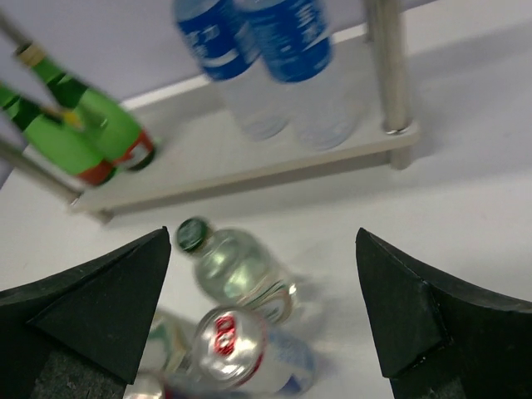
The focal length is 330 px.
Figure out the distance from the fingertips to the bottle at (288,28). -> 17.7 cm
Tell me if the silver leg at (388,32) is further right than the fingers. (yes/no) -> Yes
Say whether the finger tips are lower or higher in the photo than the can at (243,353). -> Higher
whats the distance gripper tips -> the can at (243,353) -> 9.7 cm
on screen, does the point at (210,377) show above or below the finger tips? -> Below
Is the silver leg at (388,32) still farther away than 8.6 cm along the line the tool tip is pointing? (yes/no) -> Yes
